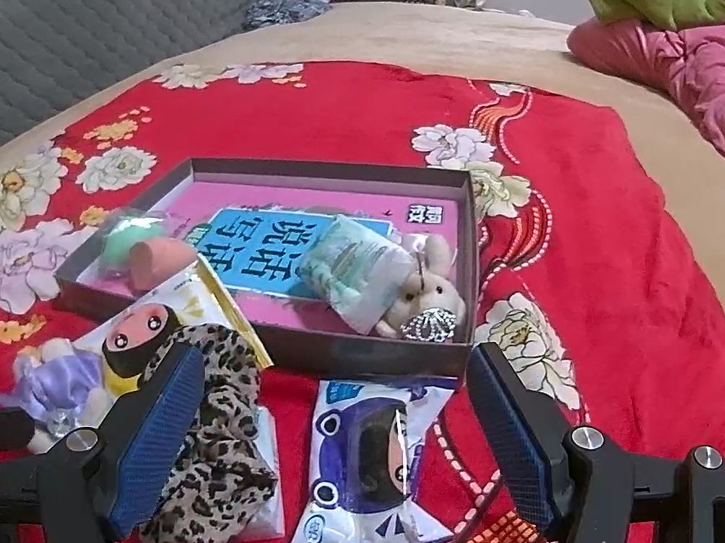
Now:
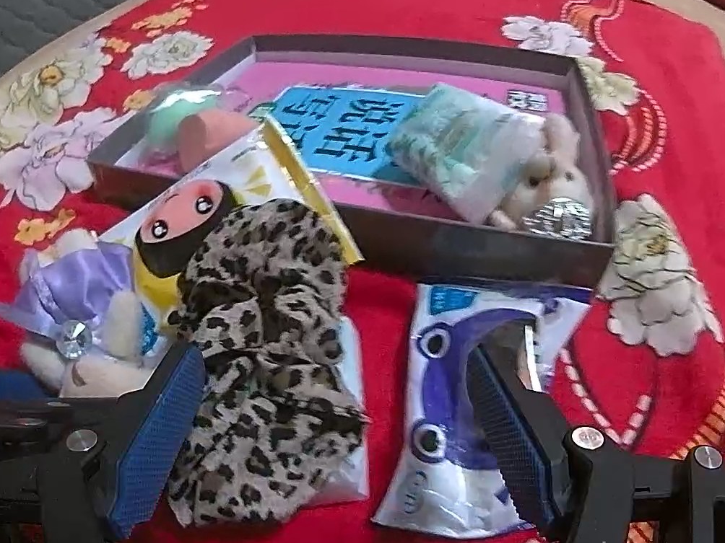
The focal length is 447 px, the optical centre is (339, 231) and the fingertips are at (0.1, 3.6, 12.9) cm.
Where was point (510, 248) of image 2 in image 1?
[392, 351]
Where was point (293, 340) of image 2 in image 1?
[221, 423]
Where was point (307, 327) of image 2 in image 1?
[231, 415]
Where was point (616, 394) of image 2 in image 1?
[478, 457]
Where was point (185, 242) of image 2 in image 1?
[141, 352]
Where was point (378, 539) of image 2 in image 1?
out of view
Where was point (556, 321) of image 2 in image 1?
[424, 405]
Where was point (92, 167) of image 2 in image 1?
[58, 281]
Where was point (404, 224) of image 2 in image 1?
[307, 337]
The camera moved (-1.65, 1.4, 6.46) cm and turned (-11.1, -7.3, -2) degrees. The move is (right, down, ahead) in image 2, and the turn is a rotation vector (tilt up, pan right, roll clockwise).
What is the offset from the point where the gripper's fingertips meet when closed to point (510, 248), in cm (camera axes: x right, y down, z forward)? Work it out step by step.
Match in image 1: (392, 351)
Lens distortion: too large to triangulate
Depth by eye ≈ 17.6 cm
Right of the camera ≈ 7.1 cm
Down from the camera ≈ 0.7 cm
Offset = (right, down, depth) - fingertips = (7.1, 0.7, 17.6) - (0.1, 3.6, 12.9) = (7.0, -2.9, 4.7) cm
Between the fingers? no
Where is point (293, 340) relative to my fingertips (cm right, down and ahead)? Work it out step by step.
Match in image 1: (221, 423)
Lens distortion: too large to triangulate
Depth by eye ≈ 13.4 cm
Right of the camera = (x - centre x) * depth / focal length = (293 - 339) * 13.4 / 447 = -1.4 cm
Down from the camera = (y - centre y) * depth / focal length = (340 - 231) * 13.4 / 447 = 3.3 cm
Offset = (right, down, depth) - fingertips = (-1.4, 3.3, 13.4) - (0.1, 3.6, 12.9) = (-1.5, -0.3, 0.5) cm
Between the fingers? maybe
